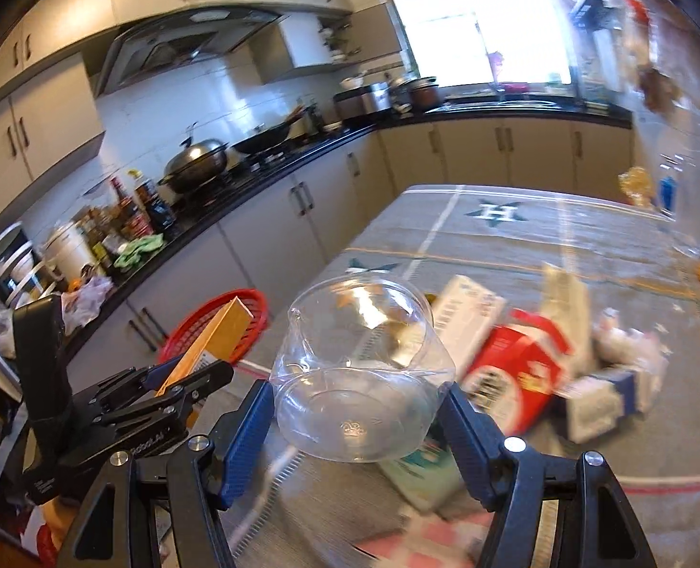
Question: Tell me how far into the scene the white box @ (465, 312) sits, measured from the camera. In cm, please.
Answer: 23.8 centimeters

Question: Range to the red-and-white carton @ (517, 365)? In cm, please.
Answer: 17.6 centimeters

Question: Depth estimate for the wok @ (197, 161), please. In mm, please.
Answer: 969 millimeters

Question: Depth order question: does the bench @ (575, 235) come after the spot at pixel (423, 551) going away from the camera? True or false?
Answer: True

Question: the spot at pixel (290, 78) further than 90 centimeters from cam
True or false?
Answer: True

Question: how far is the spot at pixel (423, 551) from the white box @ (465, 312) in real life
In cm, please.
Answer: 19.4 centimeters

